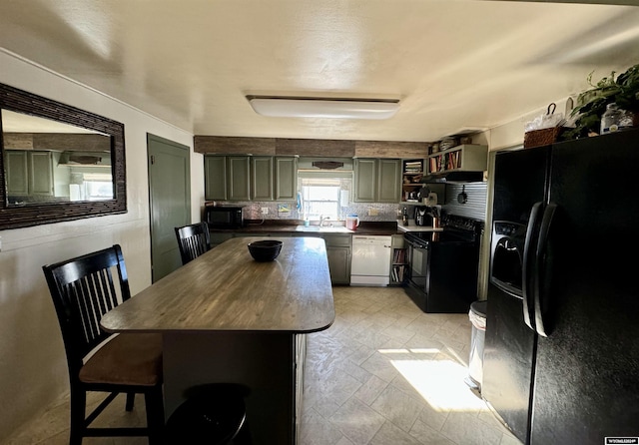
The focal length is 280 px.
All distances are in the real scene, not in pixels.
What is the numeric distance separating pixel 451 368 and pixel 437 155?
273 centimetres

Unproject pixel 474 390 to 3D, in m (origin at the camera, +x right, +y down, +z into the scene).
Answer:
(1.15, 1.24, 2.04)

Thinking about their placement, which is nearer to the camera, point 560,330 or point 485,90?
point 560,330

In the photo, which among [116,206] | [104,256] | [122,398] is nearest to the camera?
[104,256]

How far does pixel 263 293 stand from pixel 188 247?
1.33 m

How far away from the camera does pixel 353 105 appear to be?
220cm

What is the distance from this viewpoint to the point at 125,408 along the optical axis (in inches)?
71.1

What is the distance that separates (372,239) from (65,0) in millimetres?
3660

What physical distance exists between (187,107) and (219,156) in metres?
1.73

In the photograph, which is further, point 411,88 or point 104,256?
point 411,88

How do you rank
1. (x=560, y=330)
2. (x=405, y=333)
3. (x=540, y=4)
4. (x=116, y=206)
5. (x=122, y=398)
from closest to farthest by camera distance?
(x=540, y=4), (x=560, y=330), (x=122, y=398), (x=116, y=206), (x=405, y=333)

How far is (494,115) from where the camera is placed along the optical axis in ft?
8.79

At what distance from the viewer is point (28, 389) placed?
1689 millimetres

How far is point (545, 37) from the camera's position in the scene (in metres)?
1.32

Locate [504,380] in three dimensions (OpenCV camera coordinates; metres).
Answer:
(1.13, 0.96, 1.69)

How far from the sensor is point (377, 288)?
4121mm

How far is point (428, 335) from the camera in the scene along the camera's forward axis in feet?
9.22

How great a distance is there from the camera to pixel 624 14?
1145 mm

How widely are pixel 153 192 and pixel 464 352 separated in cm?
347

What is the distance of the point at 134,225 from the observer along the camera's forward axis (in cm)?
267

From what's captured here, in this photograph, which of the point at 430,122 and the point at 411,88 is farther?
the point at 430,122

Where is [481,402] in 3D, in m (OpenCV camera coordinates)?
(1.13, 1.26, 1.93)

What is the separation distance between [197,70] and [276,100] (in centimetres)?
60
